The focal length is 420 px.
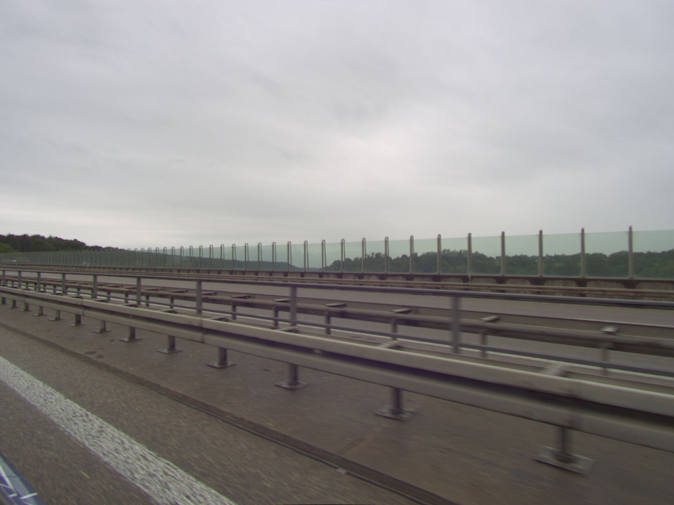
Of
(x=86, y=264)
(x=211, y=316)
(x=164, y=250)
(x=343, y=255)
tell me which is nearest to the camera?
(x=211, y=316)

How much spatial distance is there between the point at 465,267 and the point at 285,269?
1615 cm

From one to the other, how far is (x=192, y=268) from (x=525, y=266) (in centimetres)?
3436

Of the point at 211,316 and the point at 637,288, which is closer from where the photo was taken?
the point at 211,316

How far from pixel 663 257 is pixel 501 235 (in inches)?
289

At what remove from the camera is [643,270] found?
2022 cm

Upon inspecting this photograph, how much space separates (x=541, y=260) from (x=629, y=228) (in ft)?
13.8

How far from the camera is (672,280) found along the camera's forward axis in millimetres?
19451

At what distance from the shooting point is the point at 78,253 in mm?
69894

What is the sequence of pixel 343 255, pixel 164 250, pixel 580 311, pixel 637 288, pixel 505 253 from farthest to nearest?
pixel 164 250, pixel 343 255, pixel 505 253, pixel 637 288, pixel 580 311

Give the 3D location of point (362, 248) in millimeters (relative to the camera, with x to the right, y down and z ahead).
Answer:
(1848, -318, 30770)

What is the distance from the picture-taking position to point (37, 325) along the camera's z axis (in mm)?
9268

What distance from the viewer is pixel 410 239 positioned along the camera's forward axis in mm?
28190

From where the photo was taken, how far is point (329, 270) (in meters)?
32.9

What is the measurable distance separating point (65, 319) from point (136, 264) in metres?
49.7

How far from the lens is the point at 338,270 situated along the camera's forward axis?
32.2 m

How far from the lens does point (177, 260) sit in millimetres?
47962

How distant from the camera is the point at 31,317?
33.9ft

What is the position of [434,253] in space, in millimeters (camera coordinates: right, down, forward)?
(6191, 72, 27054)

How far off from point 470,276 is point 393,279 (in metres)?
5.38

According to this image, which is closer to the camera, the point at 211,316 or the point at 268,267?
the point at 211,316

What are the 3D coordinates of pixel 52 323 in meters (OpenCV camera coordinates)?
(-6.54, 1.60, 9.53)
